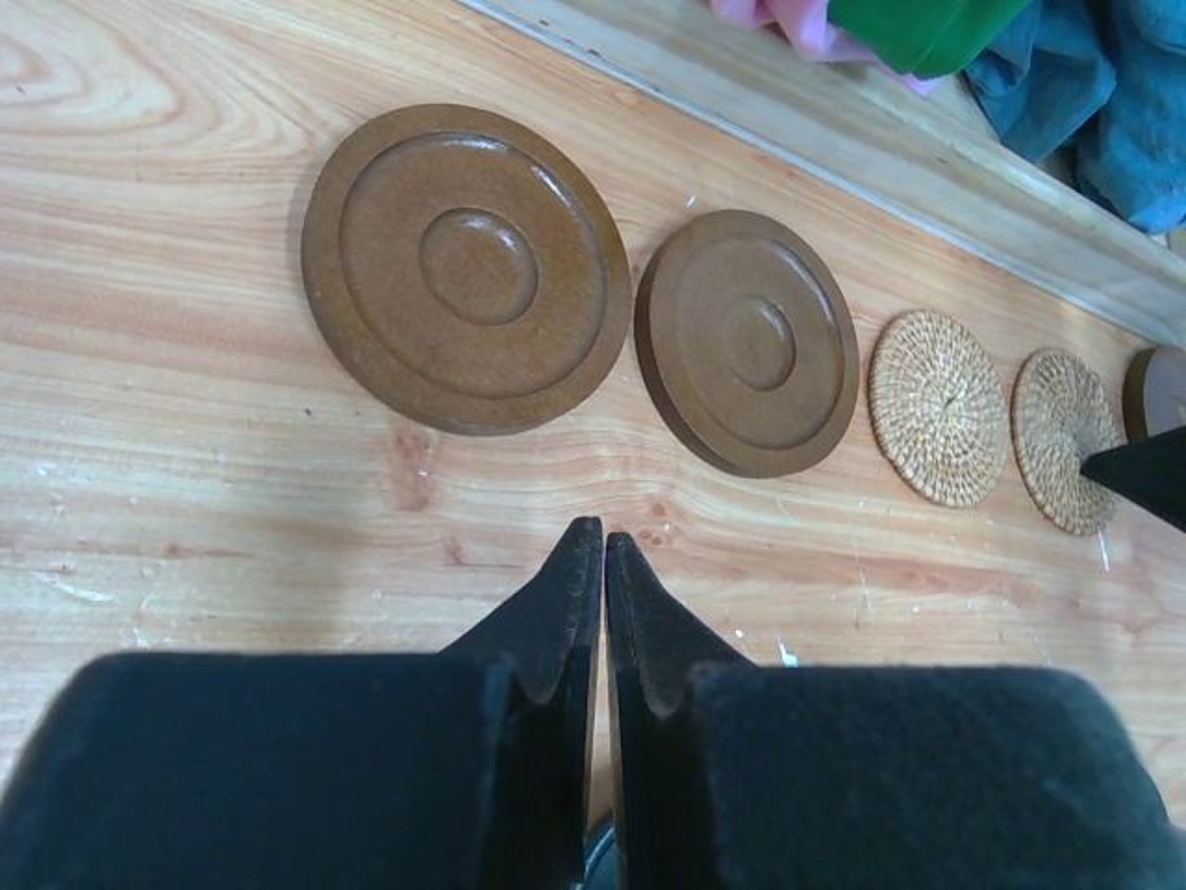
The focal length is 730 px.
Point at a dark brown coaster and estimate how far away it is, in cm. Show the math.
Location: (464, 254)
Endpoints: (302, 269), (627, 269)
Size in pixels = 627 - 302 = 325 px
Physical size ≈ 10.9 cm
Distance = focal length * physical size / size in pixels = 730 * 10.9 / 325 = 24.5 cm
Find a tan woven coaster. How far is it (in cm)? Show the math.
Location: (936, 397)
Endpoints: (938, 314), (938, 503)
Size in pixels = 503 - 314 = 189 px
Physical size ≈ 9.5 cm
Distance = focal length * physical size / size in pixels = 730 * 9.5 / 189 = 36.7 cm
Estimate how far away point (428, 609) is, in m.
0.22
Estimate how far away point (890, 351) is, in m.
0.34
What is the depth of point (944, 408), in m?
0.35
